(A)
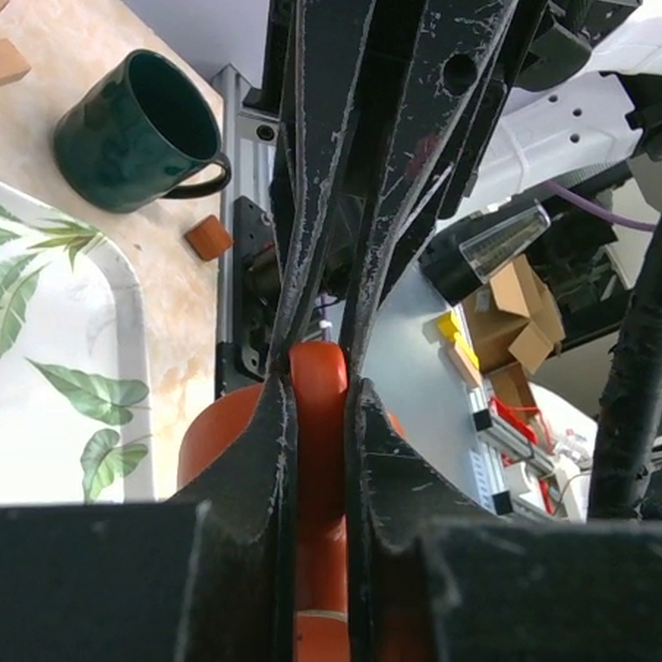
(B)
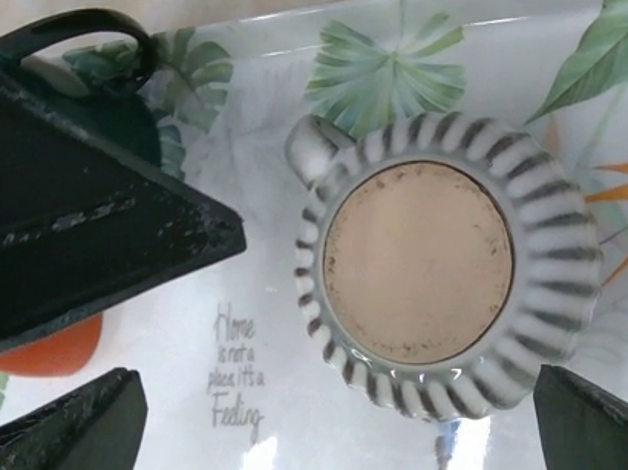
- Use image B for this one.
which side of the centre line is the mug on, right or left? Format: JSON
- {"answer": "right"}
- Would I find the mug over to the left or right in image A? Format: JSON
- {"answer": "left"}
